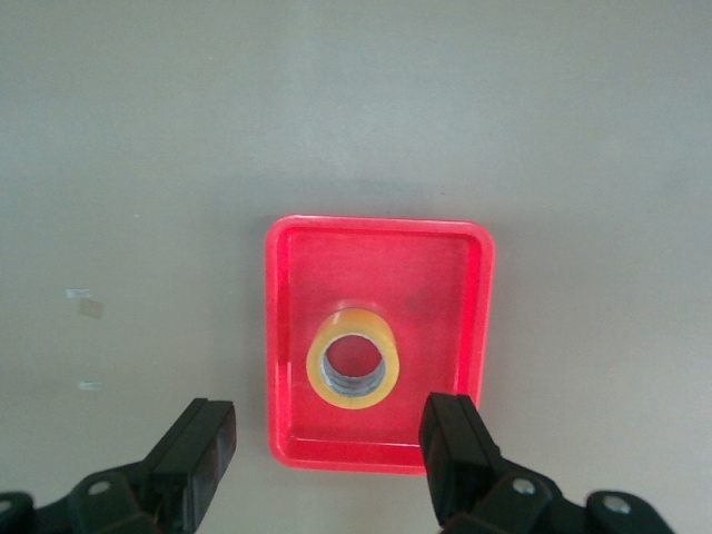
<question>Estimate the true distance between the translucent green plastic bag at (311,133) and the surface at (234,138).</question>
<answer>Can't see any translucent green plastic bag</answer>
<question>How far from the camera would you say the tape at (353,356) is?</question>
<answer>56.0 cm</answer>
